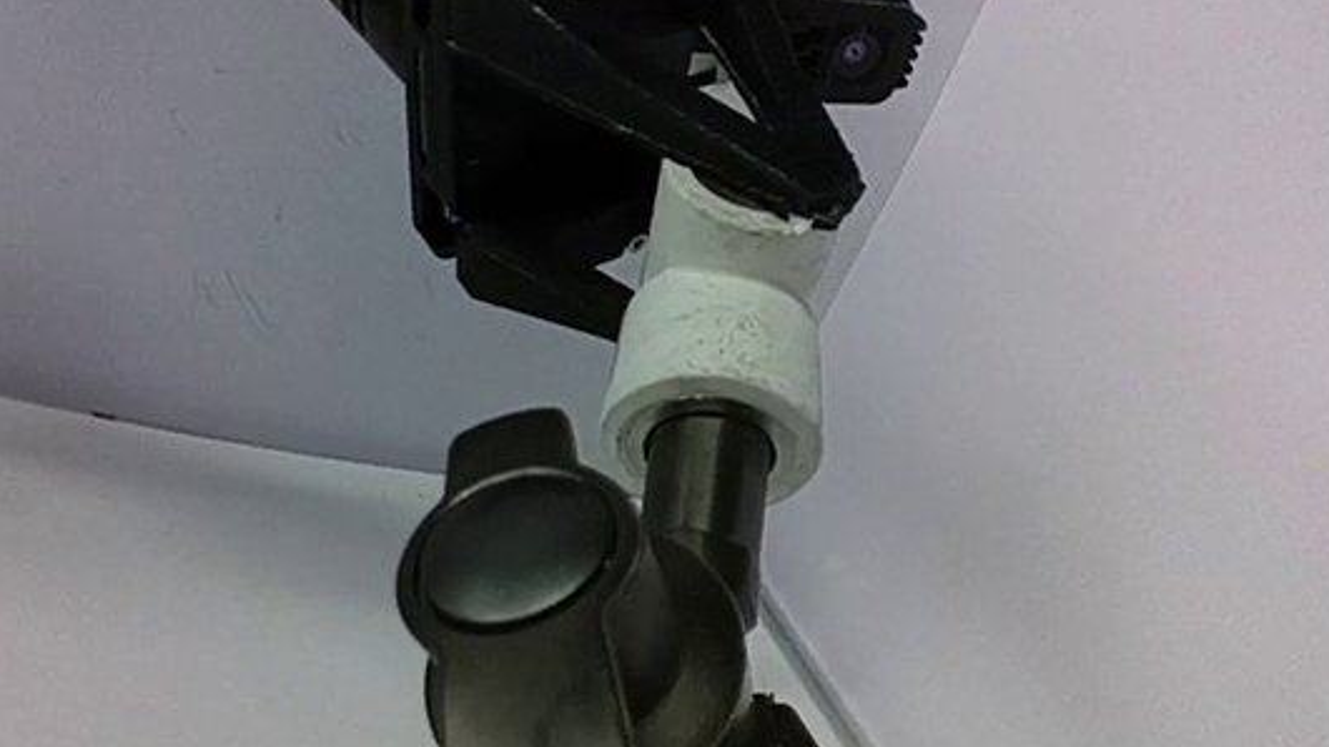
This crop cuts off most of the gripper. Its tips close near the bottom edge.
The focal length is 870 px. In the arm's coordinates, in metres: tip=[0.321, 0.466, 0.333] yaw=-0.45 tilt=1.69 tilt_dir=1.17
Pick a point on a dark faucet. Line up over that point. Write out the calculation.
Dark faucet: at (567, 625)
Spot straight below the gripper: (640, 744)
Offset right in the picture ≈ -0.020 m
Offset up in the picture ≈ -0.016 m, after correcting for the viewing angle (in raw pixels, the point is above the landing spot)
Picture right, in the arm's axes = (cos(yaw), sin(yaw)) = (cos(-0.45), sin(-0.45)) = (0.900, -0.435)
Picture up, in the arm's axes = (-sin(yaw), cos(yaw)) = (0.435, 0.900)
Move = offset right × picture right + offset up × picture up = -0.020 × (0.900, -0.435) + (-0.016) × (0.435, 0.900) = (-0.025, -0.006) m
Target = tip + move = (0.321, 0.466) + (-0.025, -0.006) = (0.296, 0.460) m
Length of the move = √((-0.025)² + (-0.006)²) = 0.026 m
Already lined up (within 0.02 m)? 0.026 ≥ 0.02, so no
